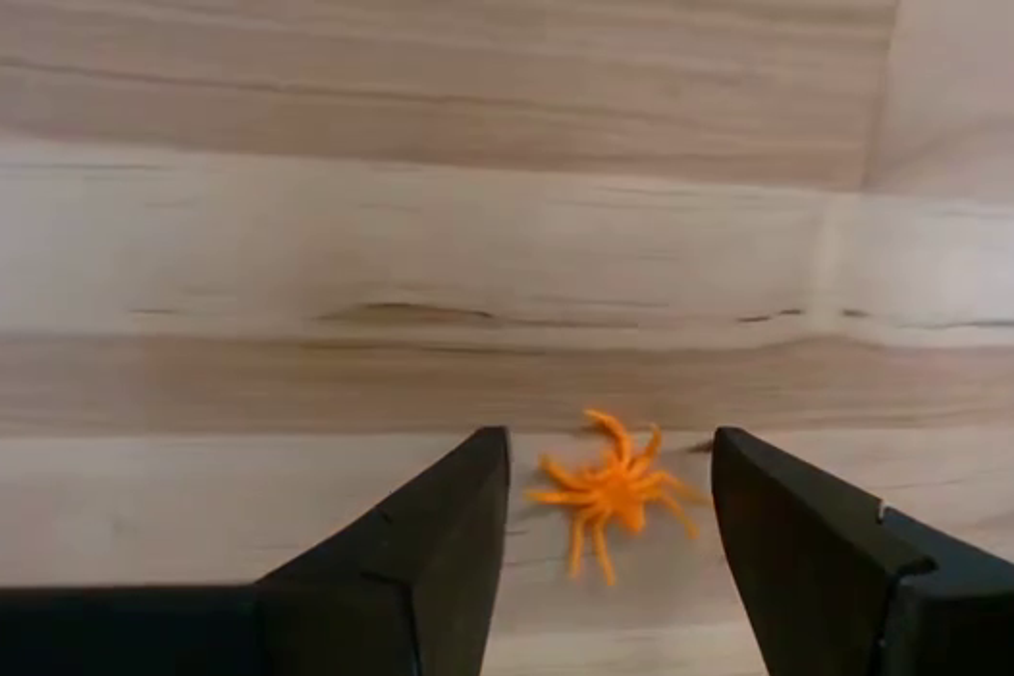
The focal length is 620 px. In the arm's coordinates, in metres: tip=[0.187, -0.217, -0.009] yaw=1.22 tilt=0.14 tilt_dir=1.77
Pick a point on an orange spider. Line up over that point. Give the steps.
Orange spider: at (612, 490)
Going straight down, the gripper lands at: (617, 450)
Offset right in the picture ~ -0.002 m
Offset up in the picture ~ -0.007 m
Picture right, in the arm's axes = (cos(yaw), sin(yaw)) = (cos(1.22), sin(1.22)) = (0.344, 0.939)
Picture up, in the arm's axes = (-sin(yaw), cos(yaw)) = (-0.939, 0.344)
Move = offset right * picture right + offset up * picture up = -0.002 * (0.344, 0.939) + (-0.007) * (-0.939, 0.344) = (0.006, -0.004) m
Target = tip + move = (0.187, -0.217) + (0.006, -0.004) = (0.193, -0.221) m
Length of the move = sqrt(0.006**2 + (-0.004)**2) = 0.007 m
Lined up to begin with (within 0.02 m)? 0.007 < 0.02, so yes
